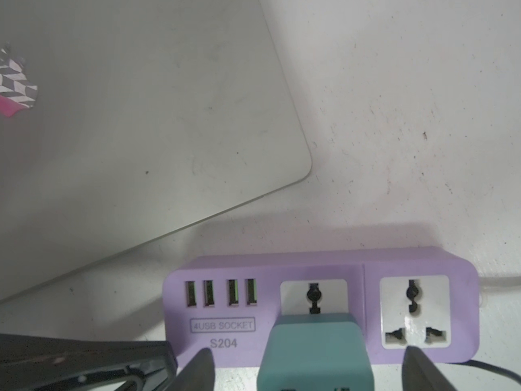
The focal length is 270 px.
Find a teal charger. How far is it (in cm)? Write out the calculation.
Position in the image: (314, 364)
Edges: (258, 372), (373, 372)
Size in the image = 373 − 258 = 115 px
True size ≈ 3.9 cm
Depth = focal length × true size / size in the image = 270 × 3.9 / 115 = 9.2 cm
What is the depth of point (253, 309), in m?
0.129
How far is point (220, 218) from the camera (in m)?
0.161
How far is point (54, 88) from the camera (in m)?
0.156
